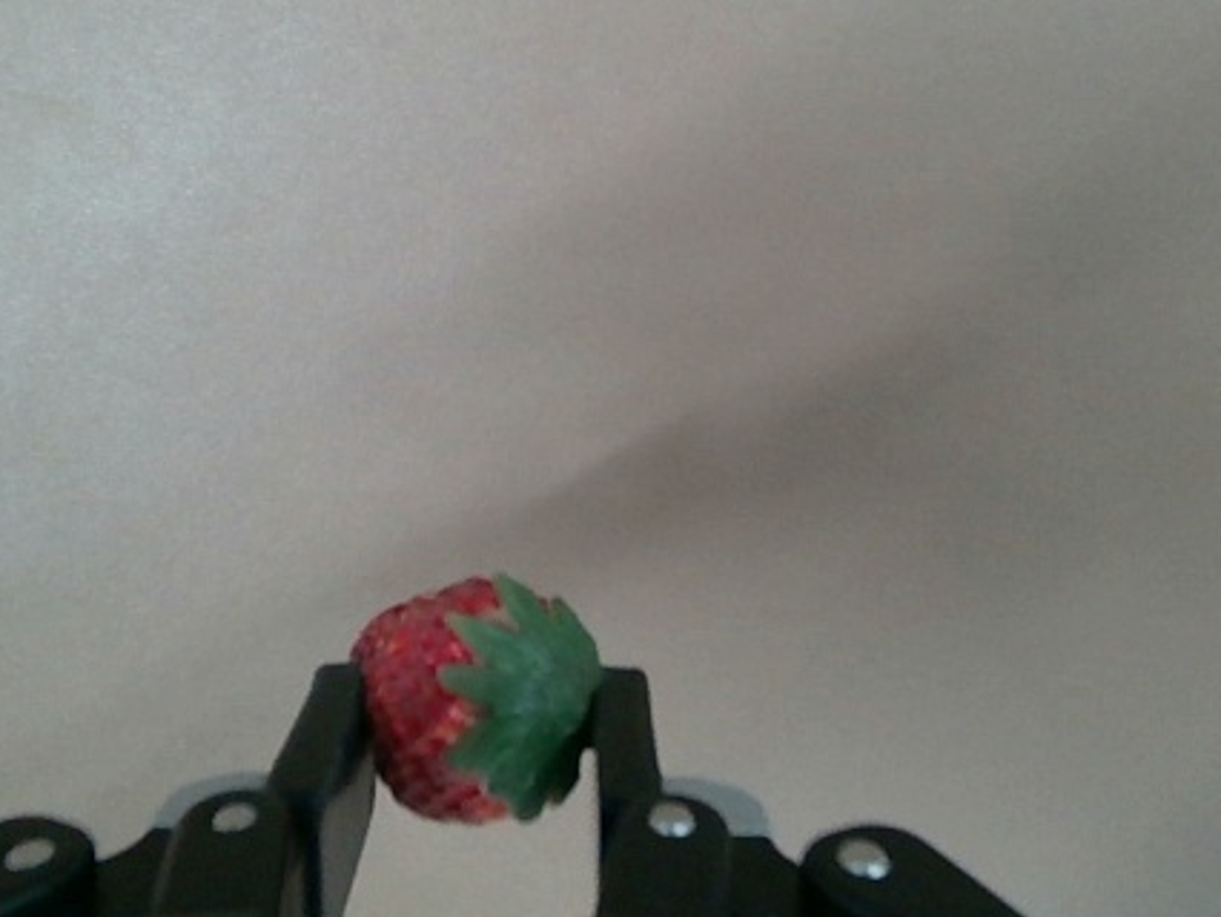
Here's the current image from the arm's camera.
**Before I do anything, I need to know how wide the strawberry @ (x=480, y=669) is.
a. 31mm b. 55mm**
a. 31mm

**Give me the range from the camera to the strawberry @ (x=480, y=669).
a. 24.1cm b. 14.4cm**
b. 14.4cm

